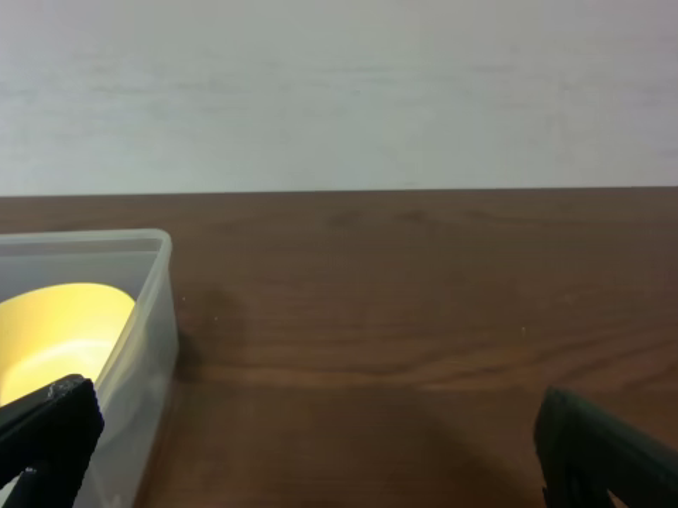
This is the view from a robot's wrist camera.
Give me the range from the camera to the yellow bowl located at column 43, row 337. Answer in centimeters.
31.6 cm

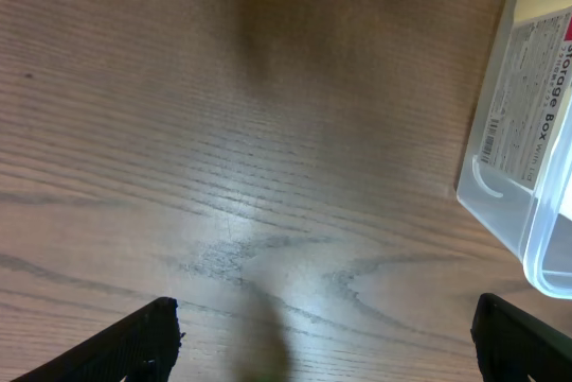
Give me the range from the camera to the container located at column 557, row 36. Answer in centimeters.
15.4 cm

